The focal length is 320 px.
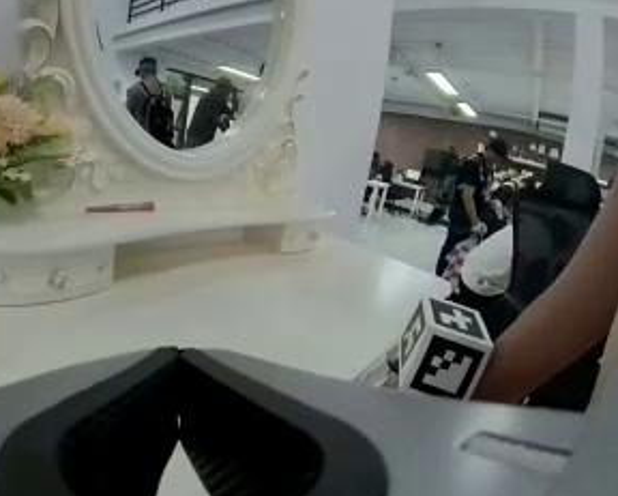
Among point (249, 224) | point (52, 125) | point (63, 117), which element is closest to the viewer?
point (52, 125)

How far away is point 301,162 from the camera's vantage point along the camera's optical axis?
2.844 ft

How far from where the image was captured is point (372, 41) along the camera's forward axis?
3.441 ft

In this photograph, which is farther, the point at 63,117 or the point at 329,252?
the point at 329,252

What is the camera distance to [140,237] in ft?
1.30

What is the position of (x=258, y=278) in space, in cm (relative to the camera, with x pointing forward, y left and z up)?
(58.9, 8.8, -5.5)

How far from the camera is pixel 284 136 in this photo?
0.77 m

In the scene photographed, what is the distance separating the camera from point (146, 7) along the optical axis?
15.81 inches

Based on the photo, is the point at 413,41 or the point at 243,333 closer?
the point at 243,333

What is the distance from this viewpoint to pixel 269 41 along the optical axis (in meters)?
0.68

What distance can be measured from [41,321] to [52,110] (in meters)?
0.29

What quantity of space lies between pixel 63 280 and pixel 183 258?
0.849 feet

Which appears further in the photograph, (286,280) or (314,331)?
(286,280)

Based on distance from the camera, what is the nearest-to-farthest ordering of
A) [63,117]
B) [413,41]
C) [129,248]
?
[63,117] < [129,248] < [413,41]

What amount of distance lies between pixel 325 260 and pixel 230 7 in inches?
23.42

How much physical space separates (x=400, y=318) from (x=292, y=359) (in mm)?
255

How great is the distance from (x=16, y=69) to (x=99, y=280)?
0.33 meters

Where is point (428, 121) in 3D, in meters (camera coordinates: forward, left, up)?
(5.781, -2.228, 2.145)

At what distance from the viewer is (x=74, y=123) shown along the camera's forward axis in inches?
13.82

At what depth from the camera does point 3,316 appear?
0.855 ft

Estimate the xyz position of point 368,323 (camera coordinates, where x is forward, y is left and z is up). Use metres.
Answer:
(0.544, -0.095, -0.118)

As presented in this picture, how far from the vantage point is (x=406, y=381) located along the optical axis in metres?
0.31

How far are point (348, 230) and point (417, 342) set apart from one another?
1.00 metres
